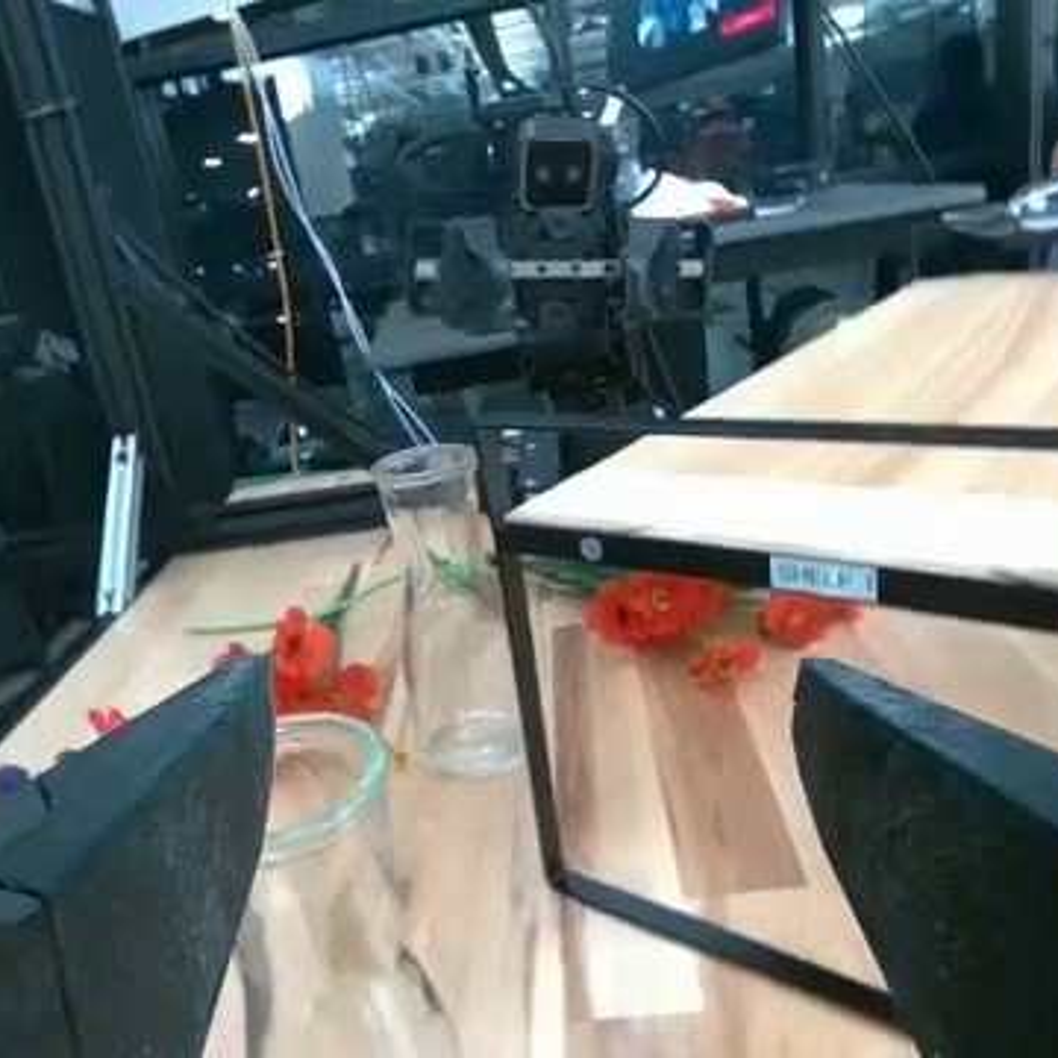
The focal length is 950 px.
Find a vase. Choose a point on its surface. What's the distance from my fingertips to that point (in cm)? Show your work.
Where the fingertips would meet: at (551, 690), depth: about 10.9 cm
Vase: at (456, 671), depth: about 44.5 cm
Ahead = object depth - fingertip depth = 44.5 - 10.9 = 33.6 cm
Right of the fingertips: about -1.2 cm
Down from the fingertips: about 4.8 cm
Distance = sqrt(ahead^2 + right^2 + down^2) = sqrt(33.6^2 + (-1.2)^2 + 4.8^2) = 34.0 cm
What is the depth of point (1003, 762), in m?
0.08
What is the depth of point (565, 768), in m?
0.43
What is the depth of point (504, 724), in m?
0.45
